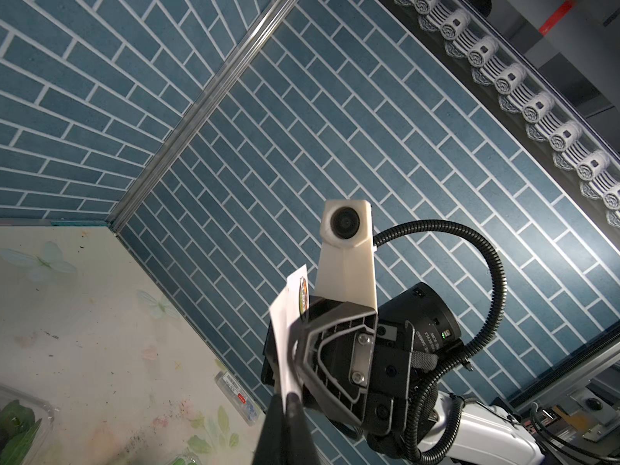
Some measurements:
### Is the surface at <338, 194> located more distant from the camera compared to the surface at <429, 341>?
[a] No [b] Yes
b

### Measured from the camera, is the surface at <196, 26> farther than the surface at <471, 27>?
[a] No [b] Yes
a

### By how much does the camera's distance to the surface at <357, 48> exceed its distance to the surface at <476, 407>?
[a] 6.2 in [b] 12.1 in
b

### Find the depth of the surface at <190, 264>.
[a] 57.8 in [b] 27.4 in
b

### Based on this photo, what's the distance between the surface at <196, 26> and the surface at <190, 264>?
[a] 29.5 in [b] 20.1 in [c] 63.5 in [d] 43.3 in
b

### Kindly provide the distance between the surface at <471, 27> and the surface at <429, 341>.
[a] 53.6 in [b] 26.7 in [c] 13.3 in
b

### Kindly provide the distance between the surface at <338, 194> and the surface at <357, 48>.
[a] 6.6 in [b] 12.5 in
b

